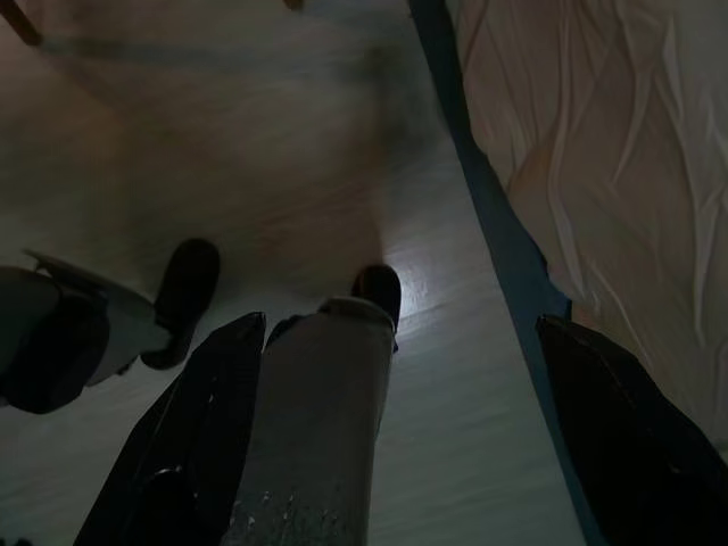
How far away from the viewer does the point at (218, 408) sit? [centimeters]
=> 7.8 centimeters
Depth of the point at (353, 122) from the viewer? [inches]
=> 24.0 inches
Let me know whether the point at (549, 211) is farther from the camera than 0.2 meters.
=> Yes
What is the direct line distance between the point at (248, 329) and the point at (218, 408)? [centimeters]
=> 2.5 centimeters
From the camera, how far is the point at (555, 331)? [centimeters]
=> 10.1 centimeters
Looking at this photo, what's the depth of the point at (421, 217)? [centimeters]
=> 62.1 centimeters
